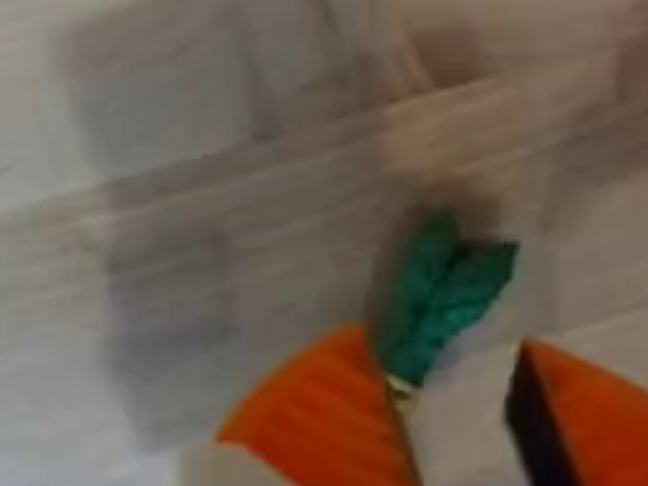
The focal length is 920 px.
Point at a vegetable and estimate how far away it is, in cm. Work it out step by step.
Position in the image: (445, 298)
Edge pixels: (386, 280), (473, 325)
Span in the image = √((473 − 386)² + (325 − 280)²) = 98 px
Real span ≈ 3.2 cm
Depth = focal length × real span / span in the image = 920 × 3.2 / 98 = 30.0 cm
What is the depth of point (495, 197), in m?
0.295
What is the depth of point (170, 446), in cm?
31.3
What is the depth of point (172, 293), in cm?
29.3
